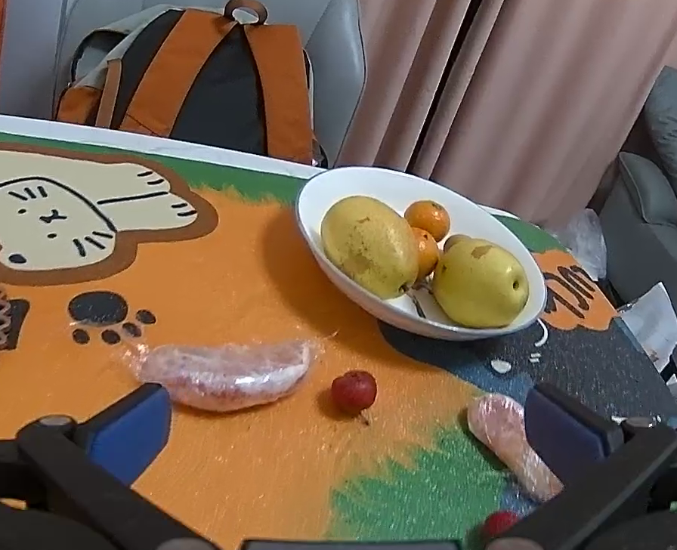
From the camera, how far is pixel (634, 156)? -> 1.916 metres
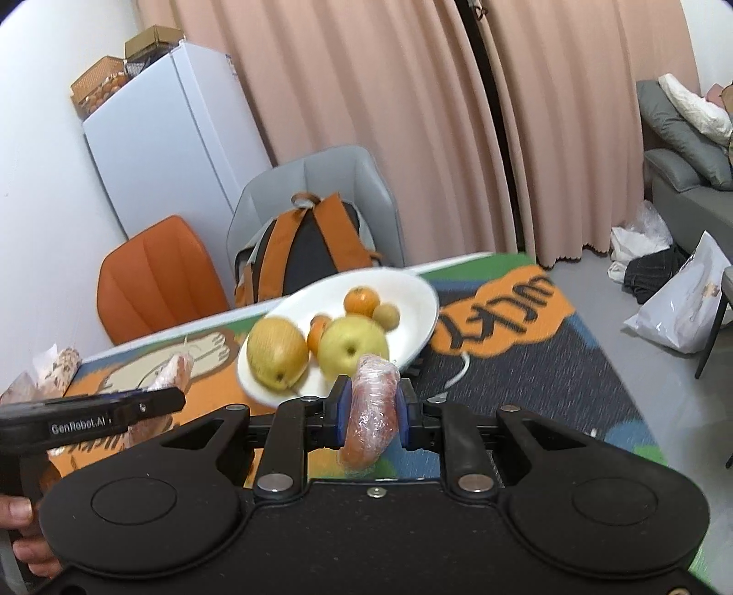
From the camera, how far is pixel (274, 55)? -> 1.125 metres
